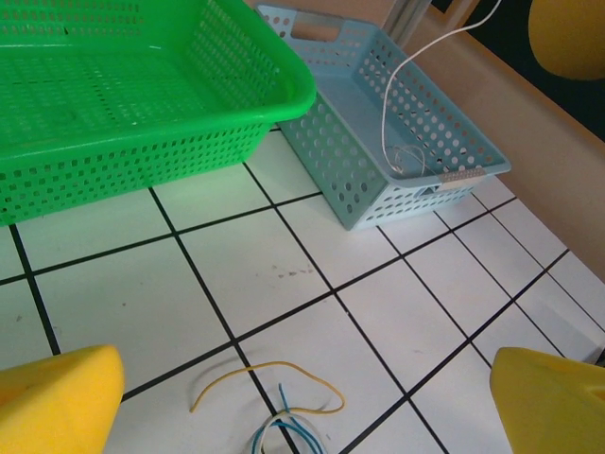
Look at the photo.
### Moving sideways, through which edge could the green basket @ (133, 95) leave the frame only after the longer trip: right or left?
Right.

### If we cropped this photo down to only its left half, would the part of the green basket @ (133, 95) still be in it?
Yes.

